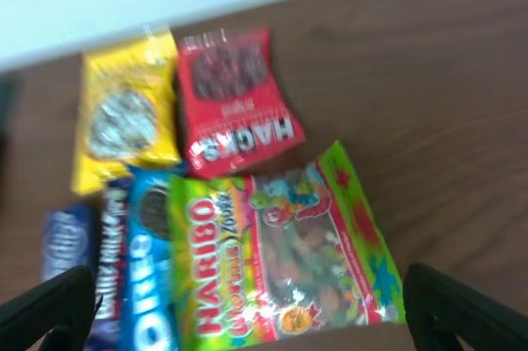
> For alignment with the green packet located at (x=287, y=274), what lateral step should the arm take in cm? Reply in plain English.
3.2 cm to the right or so.
> What is the remaining forward travel for the fingers to reach the green packet located at (x=287, y=274) in cm? Reply in plain English.
11.6 cm forward.
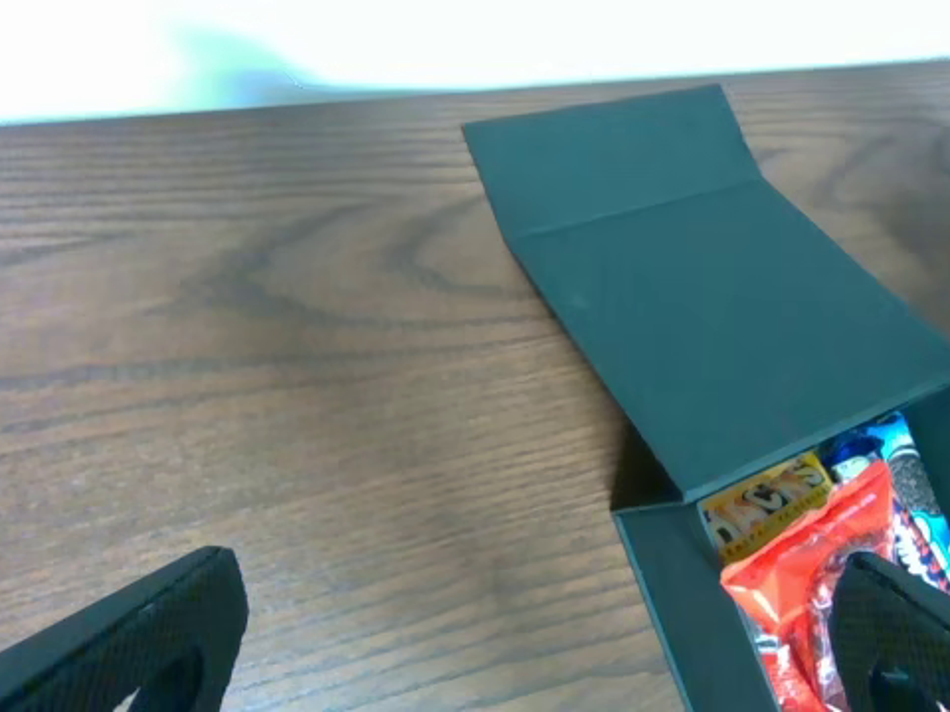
> For alignment with the lid located at (x=751, y=343), what lateral step should the arm take in cm? Reply in plain English.
11.6 cm to the right or so.
> What is the remaining forward travel for the fingers to reach the lid located at (x=751, y=343) in cm? Reply in plain English.
23.9 cm forward.
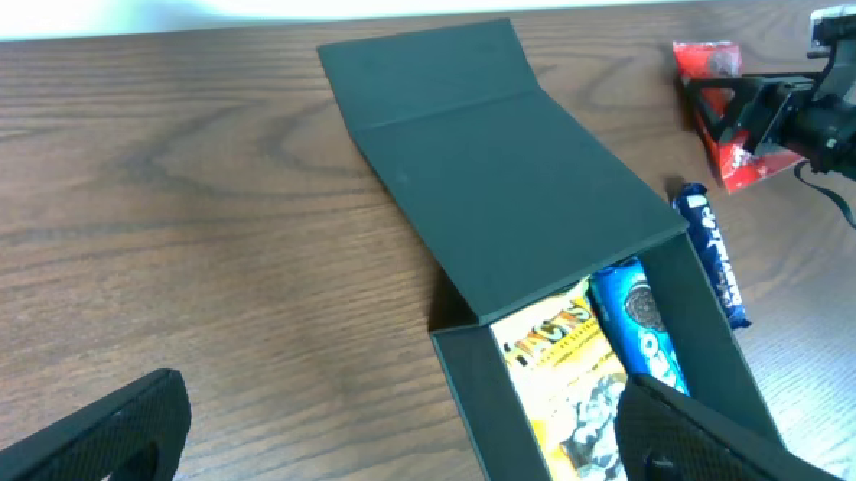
> For alignment with the lid located at (x=526, y=205), what lateral step should the arm take in cm? Reply in plain English.
9.2 cm to the right or so.
> What is the remaining forward travel for the fingers to reach the lid located at (x=526, y=205) in cm? Reply in plain English.
24.4 cm forward.
